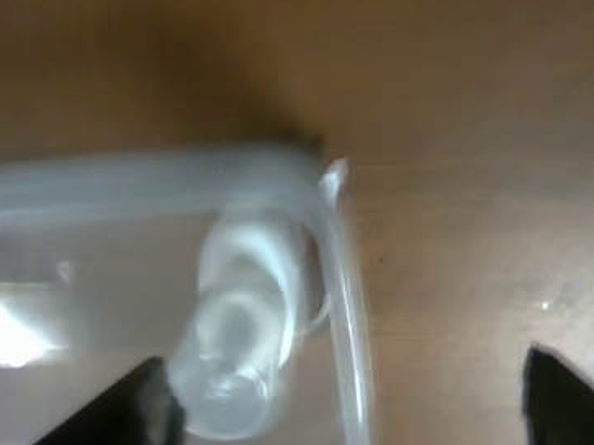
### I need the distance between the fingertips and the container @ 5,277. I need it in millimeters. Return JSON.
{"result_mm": 272}

